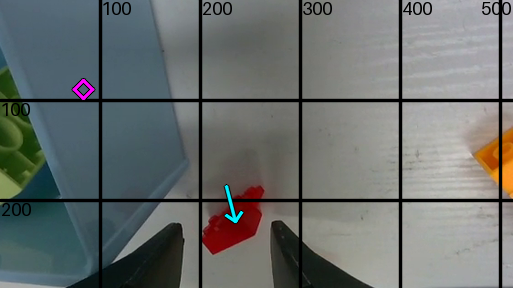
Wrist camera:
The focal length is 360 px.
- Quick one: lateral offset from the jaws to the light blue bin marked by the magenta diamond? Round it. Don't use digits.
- left by four centimetres
